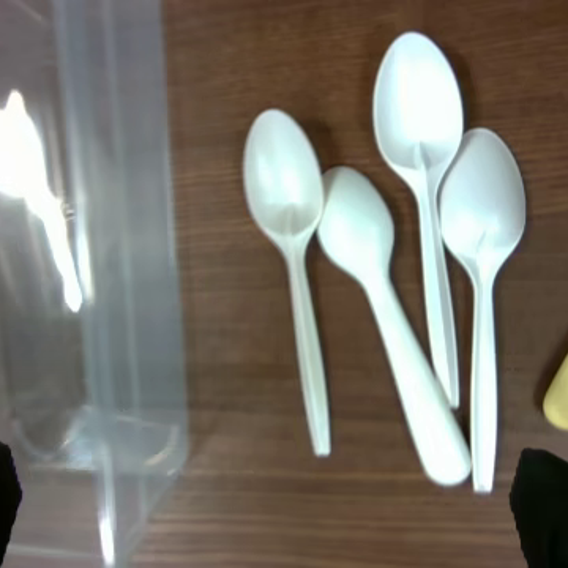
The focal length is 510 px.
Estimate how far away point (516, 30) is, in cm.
22.0
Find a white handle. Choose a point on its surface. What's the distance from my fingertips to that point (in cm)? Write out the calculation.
Where the fingertips would meet: pixel (262, 470), depth ≈ 9.5 cm
White handle: pixel (434, 431), depth ≈ 23.9 cm
Ahead = object depth − fingertip depth = 23.9 − 9.5 = 14.4 cm
Right of the fingertips ≈ 8.0 cm
Down from the fingertips ≈ 3.5 cm
Total distance = √(ahead² + right² + down²) = √(14.4² + 8.0² + 3.5²) = 16.8 cm
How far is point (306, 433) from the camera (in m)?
0.258
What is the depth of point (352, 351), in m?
0.249
